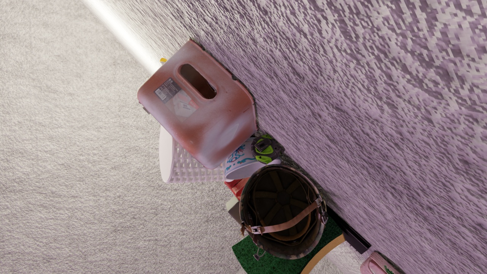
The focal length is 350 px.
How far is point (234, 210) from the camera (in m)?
1.07
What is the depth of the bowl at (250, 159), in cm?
86.6
